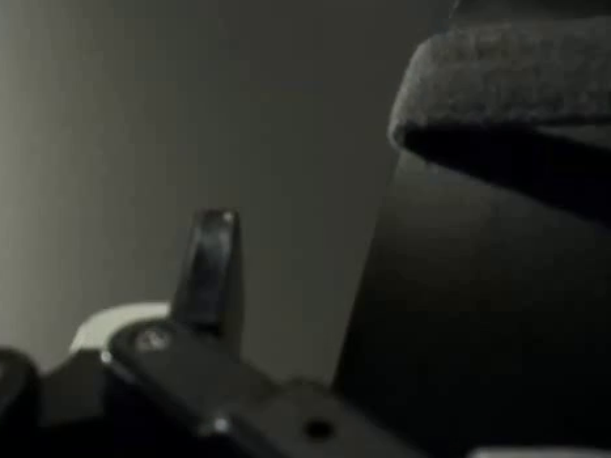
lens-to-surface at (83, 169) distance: 2.46m
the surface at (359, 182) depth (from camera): 3.75m
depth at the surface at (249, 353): 3.12m
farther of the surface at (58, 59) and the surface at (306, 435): the surface at (58, 59)
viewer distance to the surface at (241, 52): 3.07m
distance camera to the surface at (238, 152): 3.06m
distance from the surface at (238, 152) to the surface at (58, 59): 0.80m
